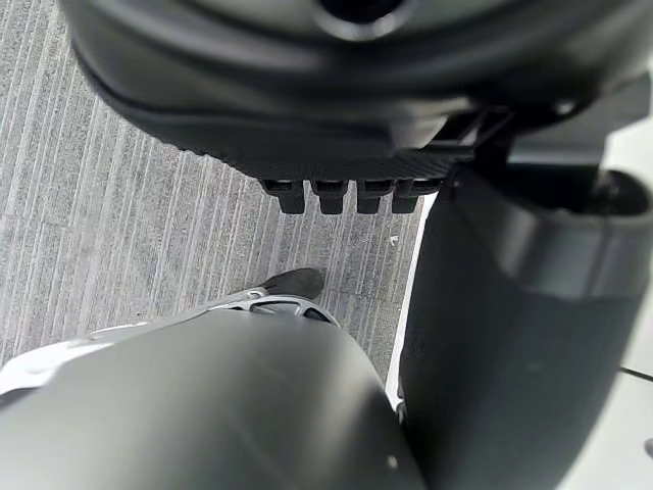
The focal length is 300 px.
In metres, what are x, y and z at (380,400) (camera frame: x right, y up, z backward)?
(0.010, -0.035, -0.077)

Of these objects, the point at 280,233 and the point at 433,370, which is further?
the point at 280,233

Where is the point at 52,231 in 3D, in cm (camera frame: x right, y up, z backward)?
(-54.5, 5.6, -57.3)

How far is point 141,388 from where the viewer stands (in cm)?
6.4

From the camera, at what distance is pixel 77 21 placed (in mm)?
41

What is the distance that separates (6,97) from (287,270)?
2.047 feet

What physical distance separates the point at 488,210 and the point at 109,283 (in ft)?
2.336

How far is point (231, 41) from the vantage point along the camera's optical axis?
0.041 metres

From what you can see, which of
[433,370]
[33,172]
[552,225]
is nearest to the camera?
[552,225]

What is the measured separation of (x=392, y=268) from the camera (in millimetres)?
596

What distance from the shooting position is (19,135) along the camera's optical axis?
561mm

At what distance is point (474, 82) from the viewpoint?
43mm

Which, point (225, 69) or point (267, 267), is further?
point (267, 267)

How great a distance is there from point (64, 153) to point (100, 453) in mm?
744

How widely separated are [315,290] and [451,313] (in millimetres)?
528

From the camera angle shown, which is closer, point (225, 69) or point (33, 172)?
point (225, 69)

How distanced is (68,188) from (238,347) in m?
0.713

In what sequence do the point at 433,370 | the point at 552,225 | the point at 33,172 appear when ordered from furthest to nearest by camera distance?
the point at 33,172 > the point at 433,370 > the point at 552,225

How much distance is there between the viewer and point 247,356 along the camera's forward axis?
7.6 cm

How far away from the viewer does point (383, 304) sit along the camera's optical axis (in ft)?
1.961

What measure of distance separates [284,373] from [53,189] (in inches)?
29.27

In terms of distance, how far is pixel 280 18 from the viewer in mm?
39

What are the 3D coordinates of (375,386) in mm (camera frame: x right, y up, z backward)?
(10, -34, -82)
